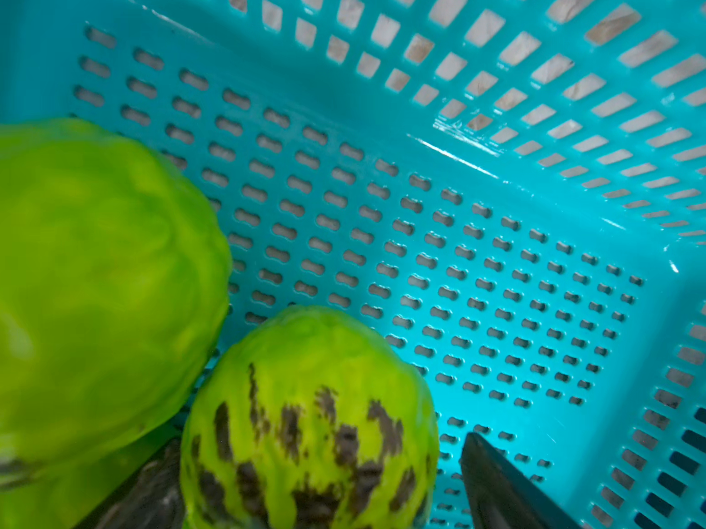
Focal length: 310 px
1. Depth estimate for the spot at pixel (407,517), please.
6.6 cm
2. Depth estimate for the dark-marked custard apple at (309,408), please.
6.1 cm
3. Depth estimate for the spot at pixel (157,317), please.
6.0 cm
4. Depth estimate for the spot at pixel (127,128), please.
9.8 cm
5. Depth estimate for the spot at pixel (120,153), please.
6.4 cm
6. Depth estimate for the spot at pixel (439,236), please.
13.2 cm
